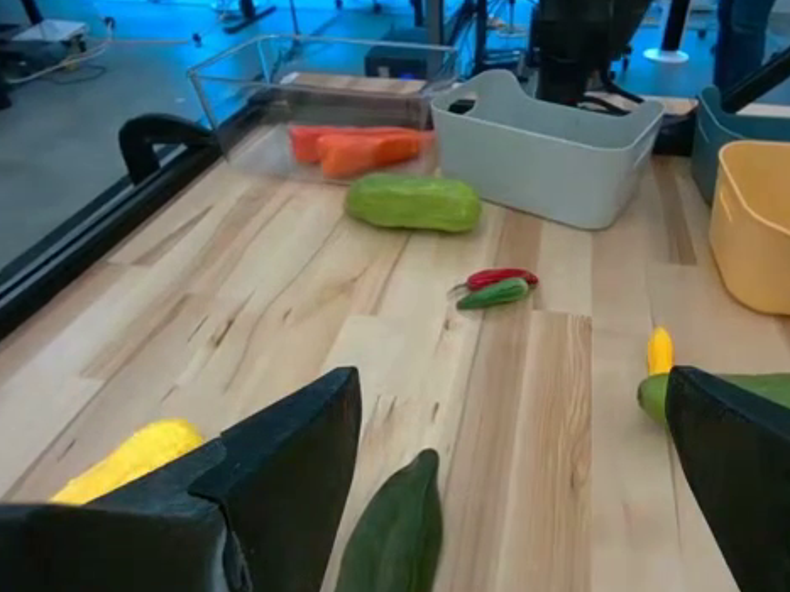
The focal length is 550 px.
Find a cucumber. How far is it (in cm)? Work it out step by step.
Position in the image: (396, 200)
Edge pixels: (348, 197), (479, 207)
Apparent size = √((479 − 348)² + (207 − 197)²) = 131 px
Real size ≈ 11.7 cm
Depth = focal length × real size ÷ apparent size = 550 × 11.7 ÷ 131 = 49.1 cm
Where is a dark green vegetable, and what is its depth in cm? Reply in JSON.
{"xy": [393, 548], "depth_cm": 24.0}
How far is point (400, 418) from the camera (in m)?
0.328
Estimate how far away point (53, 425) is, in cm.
32.1
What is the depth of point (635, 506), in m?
0.286
